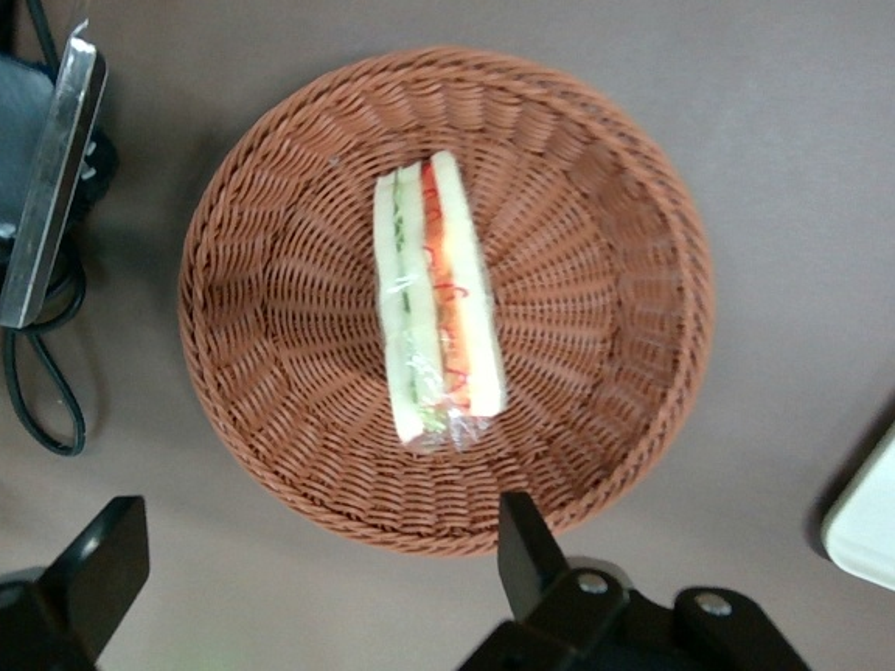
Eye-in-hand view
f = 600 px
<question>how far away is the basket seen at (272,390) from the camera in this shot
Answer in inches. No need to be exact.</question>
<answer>Estimated at 15 in.</answer>
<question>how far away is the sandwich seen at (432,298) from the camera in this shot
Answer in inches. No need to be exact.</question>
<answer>Estimated at 11 in.</answer>
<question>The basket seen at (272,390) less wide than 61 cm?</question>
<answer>Yep.</answer>
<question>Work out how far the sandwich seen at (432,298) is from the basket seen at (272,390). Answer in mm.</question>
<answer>It comes to 152 mm.</answer>
